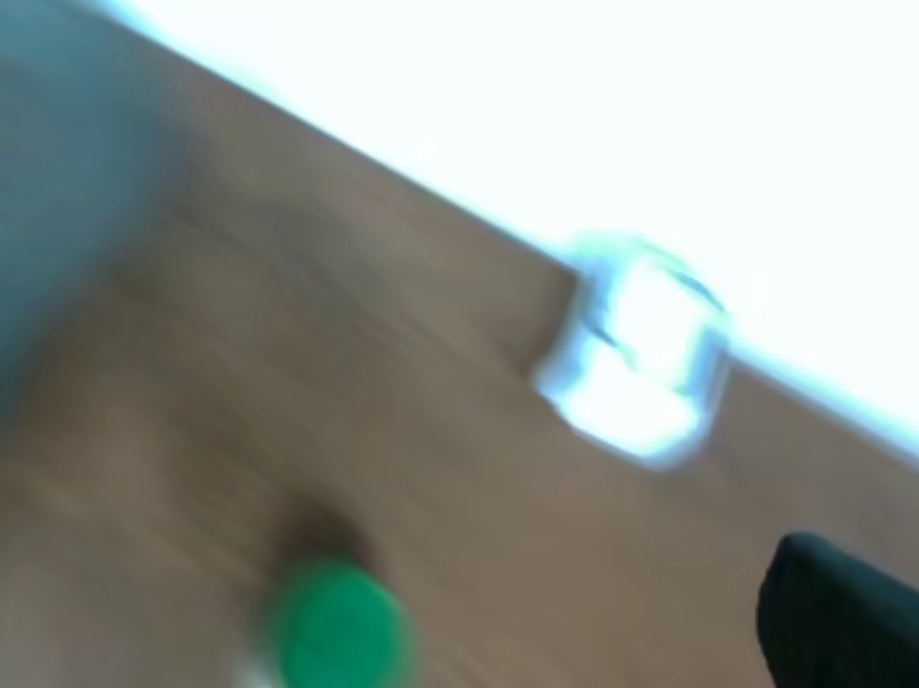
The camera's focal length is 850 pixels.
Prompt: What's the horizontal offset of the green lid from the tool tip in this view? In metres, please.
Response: 0.011 meters to the left.

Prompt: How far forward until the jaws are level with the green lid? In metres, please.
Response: 0.212 meters.

